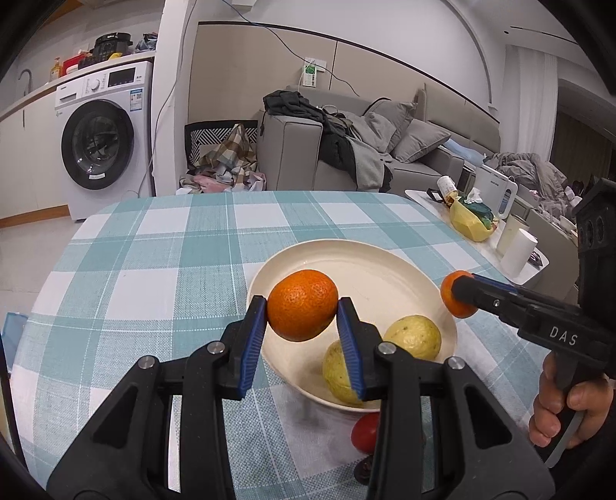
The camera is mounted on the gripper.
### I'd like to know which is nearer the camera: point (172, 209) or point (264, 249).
point (264, 249)

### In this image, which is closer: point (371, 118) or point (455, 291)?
point (455, 291)

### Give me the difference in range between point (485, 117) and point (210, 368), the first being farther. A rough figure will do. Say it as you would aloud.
two hundred twenty-seven centimetres

